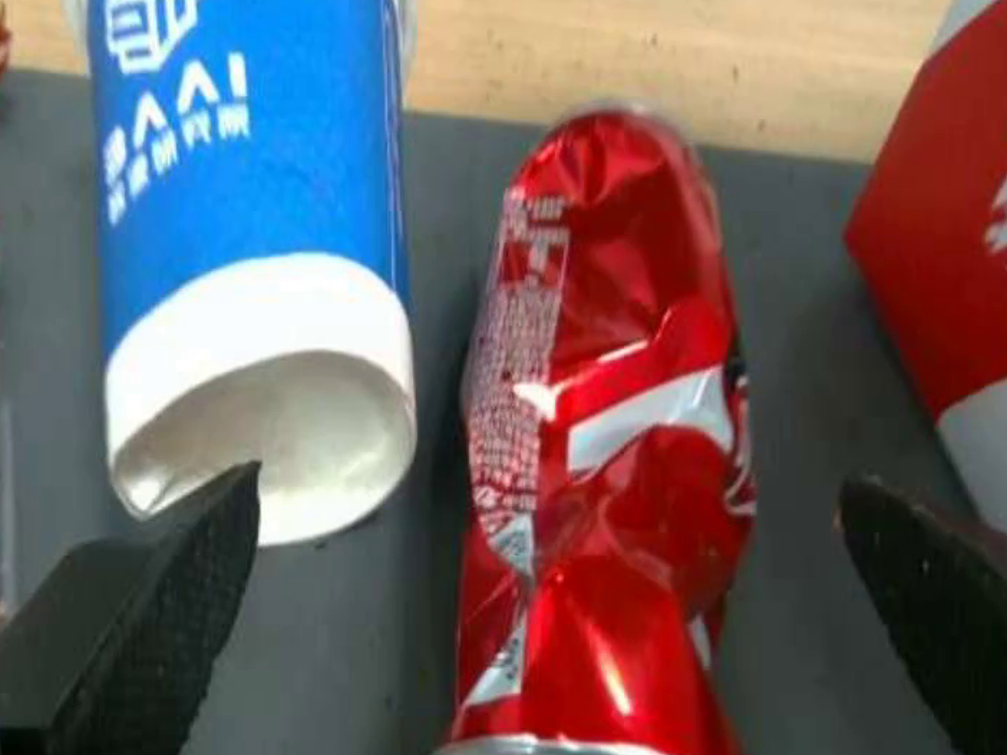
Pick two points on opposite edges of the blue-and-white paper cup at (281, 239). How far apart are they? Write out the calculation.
True span ≈ 6.2 cm
Endpoints: (99, 240), (404, 239)
Span in pixels = √((404 - 99)² + (240 - 239)²) = 305 px
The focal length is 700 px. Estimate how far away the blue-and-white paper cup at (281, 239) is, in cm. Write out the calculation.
Distance from the camera = focal length · true span / span in pixels = 700 · 6.2 / 305 = 14.2 cm
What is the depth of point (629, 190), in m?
0.161
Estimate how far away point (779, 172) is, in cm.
26.6
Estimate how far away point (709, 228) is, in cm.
16.3
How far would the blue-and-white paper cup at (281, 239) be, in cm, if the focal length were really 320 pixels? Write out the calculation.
Distance from the camera = focal length · true span / span in pixels = 320 · 6.2 / 305 = 6.5 cm
